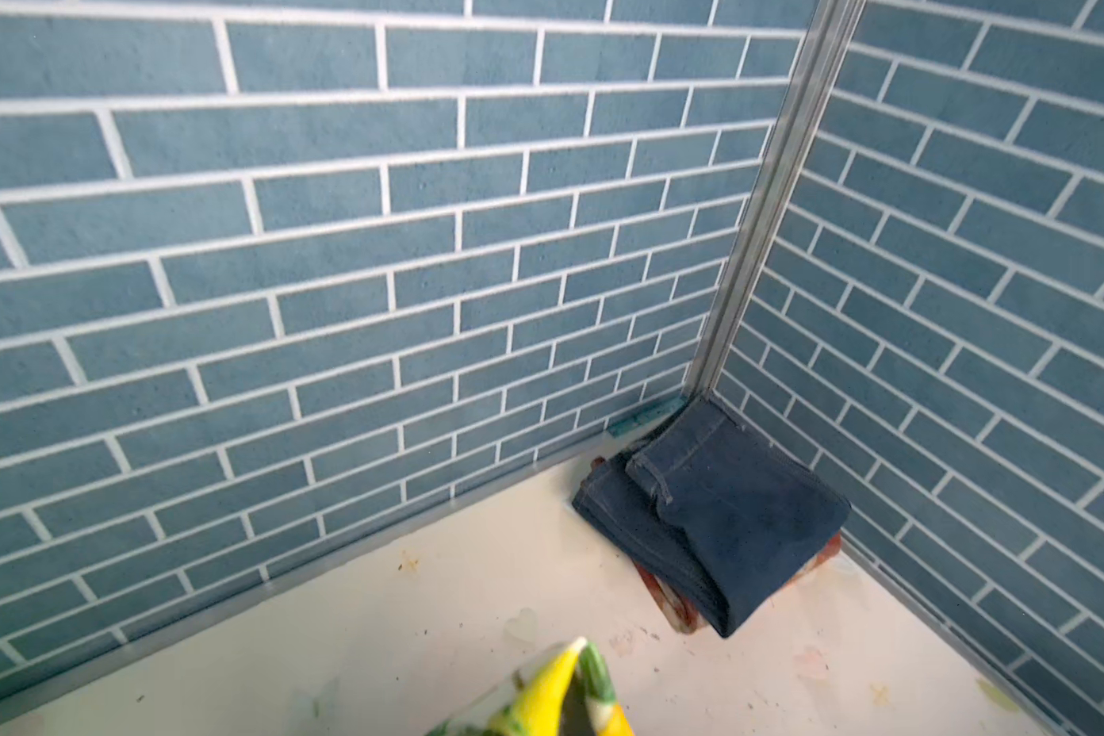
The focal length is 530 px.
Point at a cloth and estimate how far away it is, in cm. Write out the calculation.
Location: (716, 513)
Edge pixels: (653, 574), (766, 441)
Size in pixels = √((766 - 653)² + (574 - 441)²) = 175 px
Real size ≈ 20.4 cm
Depth = focal length × real size / size in pixels = 530 × 20.4 / 175 = 61.8 cm
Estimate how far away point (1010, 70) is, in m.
0.472
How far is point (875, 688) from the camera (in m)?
0.539
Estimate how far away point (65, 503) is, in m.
0.393
